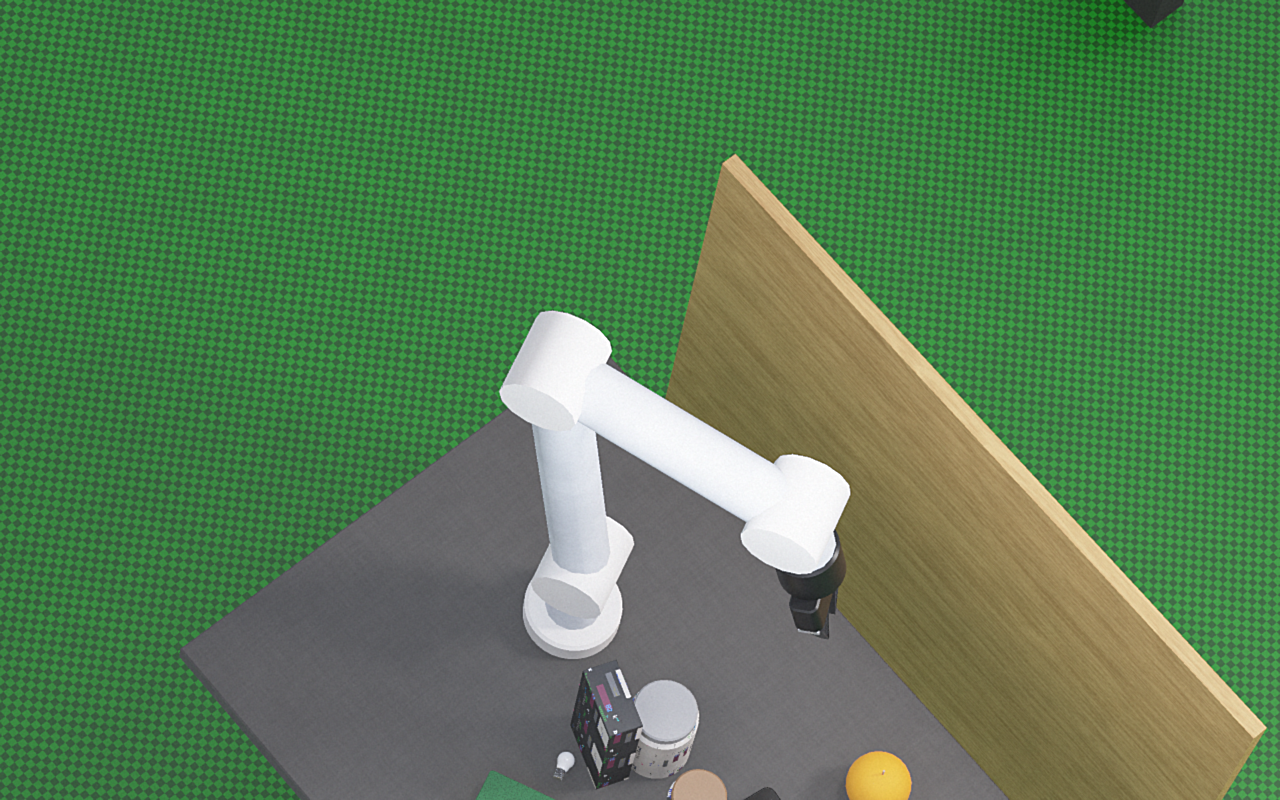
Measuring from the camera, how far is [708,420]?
5980mm

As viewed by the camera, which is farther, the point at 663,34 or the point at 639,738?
the point at 663,34

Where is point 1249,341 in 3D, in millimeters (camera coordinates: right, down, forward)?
(859, -82, 6642)

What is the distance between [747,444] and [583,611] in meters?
0.659

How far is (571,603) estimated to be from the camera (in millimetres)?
5315

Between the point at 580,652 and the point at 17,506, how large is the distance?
1.221 metres

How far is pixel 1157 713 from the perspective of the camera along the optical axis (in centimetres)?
539.5

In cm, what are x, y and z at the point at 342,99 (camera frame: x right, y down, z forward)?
(-42.1, -42.5, 666.3)

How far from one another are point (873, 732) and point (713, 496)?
61.3 centimetres

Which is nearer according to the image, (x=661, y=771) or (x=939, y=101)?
(x=661, y=771)

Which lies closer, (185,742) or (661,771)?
(661,771)

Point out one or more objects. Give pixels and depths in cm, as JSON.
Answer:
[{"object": "box", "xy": [606, 724], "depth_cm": 523.0}, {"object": "bulb", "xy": [563, 765], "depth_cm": 537.6}]

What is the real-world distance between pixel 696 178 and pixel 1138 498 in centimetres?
77.1

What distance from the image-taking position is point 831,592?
16.588 ft

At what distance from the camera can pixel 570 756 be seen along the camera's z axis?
5.379 meters

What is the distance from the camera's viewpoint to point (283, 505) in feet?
20.995

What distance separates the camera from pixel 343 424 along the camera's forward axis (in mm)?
6457

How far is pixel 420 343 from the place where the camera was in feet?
21.385
